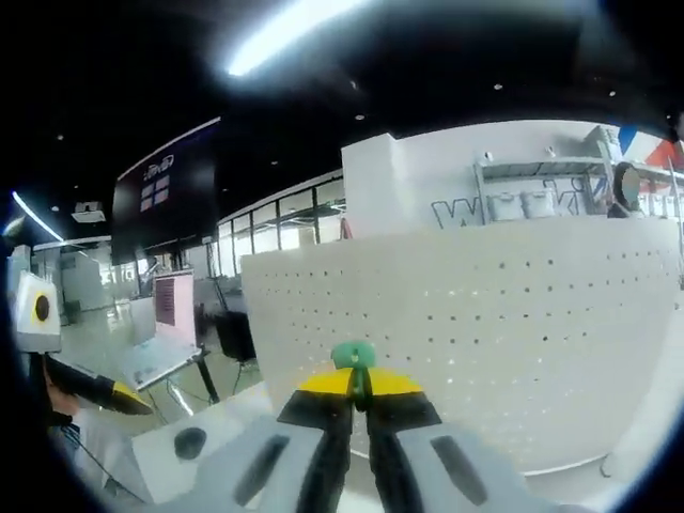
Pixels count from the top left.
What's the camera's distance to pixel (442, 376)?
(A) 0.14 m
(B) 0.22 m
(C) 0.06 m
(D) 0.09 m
(B)
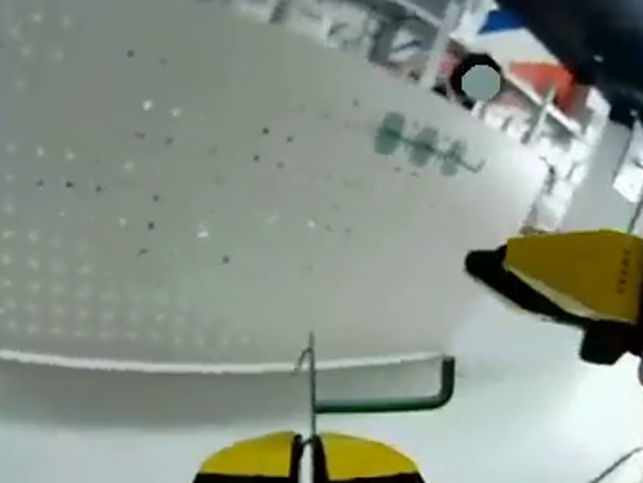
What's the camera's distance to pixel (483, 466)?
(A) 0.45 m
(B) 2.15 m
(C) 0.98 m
(A)
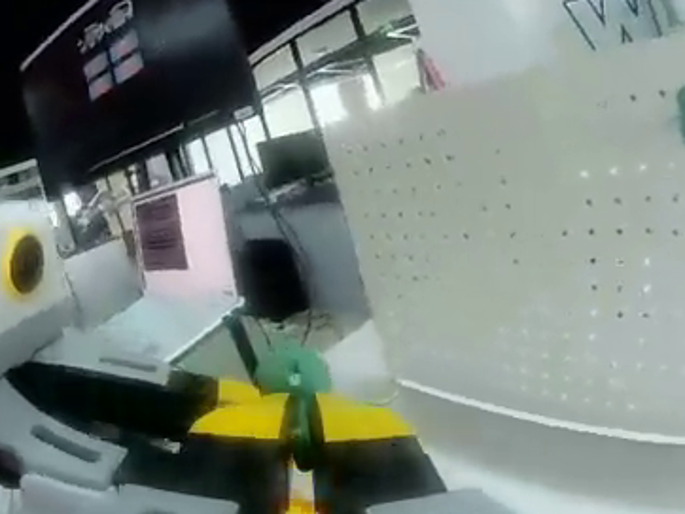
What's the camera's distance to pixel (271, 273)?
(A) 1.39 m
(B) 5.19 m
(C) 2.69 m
(C)
